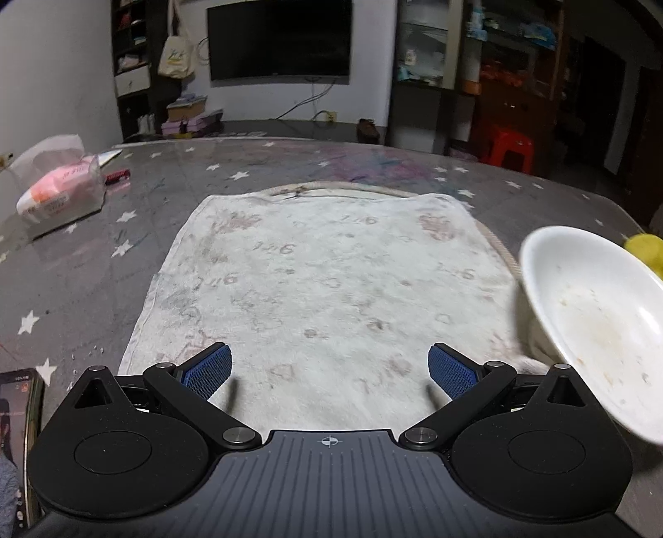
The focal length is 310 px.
Let me know how far beyond point column 458, row 38 point column 265, row 134 sits along the viewing direction. Roughly is fine. Say it as you would aloud.

Fifty-three centimetres.

Any idea how far point column 379, row 393 is from the stained white towel @ column 323, row 281? Roughly is fine. Say it as you would aloud.

Ten centimetres.

Relative to the camera, is point column 379, row 393 nearer than the stained white towel @ column 323, row 281?

Yes.

Does point column 590, row 285 fall at a range of less than 48 centimetres from the camera?

Yes.

How far is point column 126, row 181 from where the picture was taken? Roughly is fine. Say it as you would aloud.

Thirty-eight centimetres.

what depth is point column 152, row 264 at
Roughly is fine. Say it as you would aloud.

Twenty-three centimetres.

